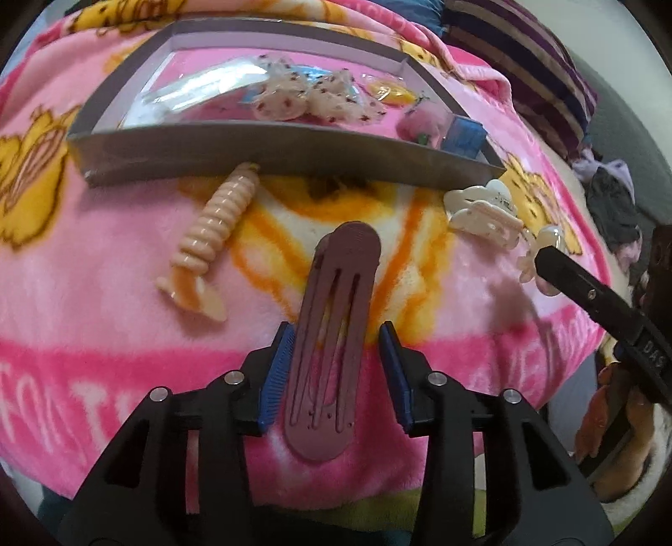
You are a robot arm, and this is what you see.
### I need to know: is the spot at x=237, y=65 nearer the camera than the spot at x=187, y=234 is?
no

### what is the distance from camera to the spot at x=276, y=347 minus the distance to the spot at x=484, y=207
Just about -5.8 cm.

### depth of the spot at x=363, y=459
9.7 cm.

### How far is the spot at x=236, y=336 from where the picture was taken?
The depth is 10.0 cm.

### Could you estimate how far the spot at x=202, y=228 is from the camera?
Approximately 9.8 cm.

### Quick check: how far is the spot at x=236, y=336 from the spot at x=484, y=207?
Best guess: 16.7 cm.

